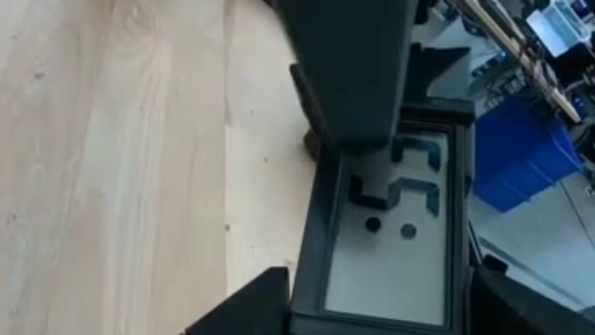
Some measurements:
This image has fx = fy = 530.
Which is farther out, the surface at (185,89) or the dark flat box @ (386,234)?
surface at (185,89)

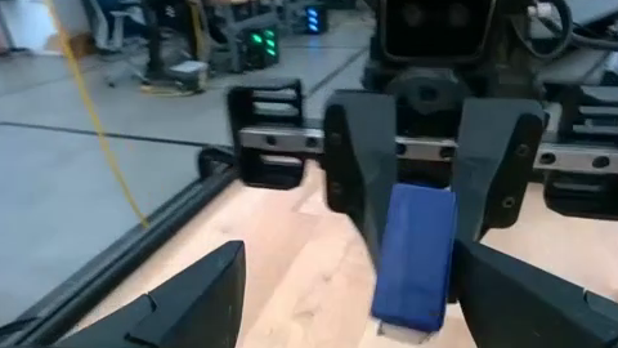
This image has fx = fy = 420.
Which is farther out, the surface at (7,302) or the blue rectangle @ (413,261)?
surface at (7,302)

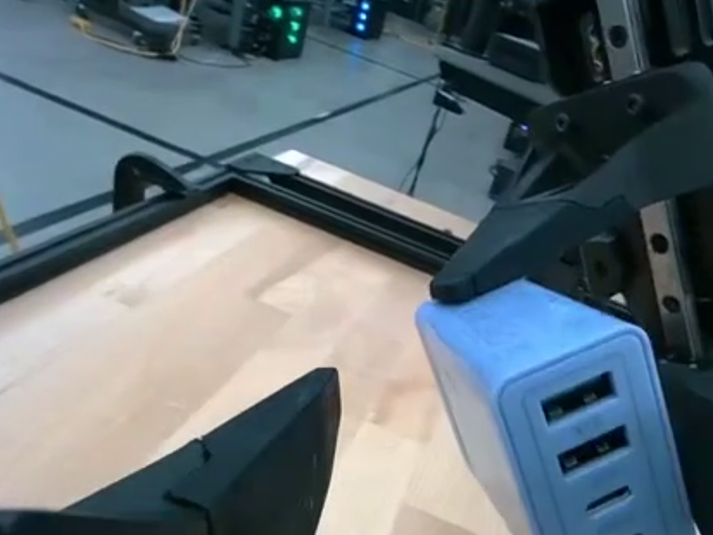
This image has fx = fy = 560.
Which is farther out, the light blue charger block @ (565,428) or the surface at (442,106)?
surface at (442,106)

